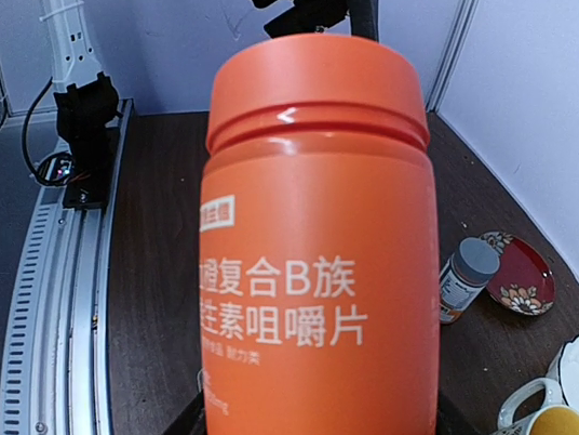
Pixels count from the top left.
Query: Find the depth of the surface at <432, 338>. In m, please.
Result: 0.065 metres.
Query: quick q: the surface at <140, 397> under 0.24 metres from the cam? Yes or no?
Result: No.
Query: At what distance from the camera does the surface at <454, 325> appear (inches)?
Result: 16.3 inches.
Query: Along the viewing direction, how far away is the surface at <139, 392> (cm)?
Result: 31.4 centimetres.
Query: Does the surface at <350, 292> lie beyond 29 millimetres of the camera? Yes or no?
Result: Yes.
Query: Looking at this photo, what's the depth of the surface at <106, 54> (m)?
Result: 0.596 metres.
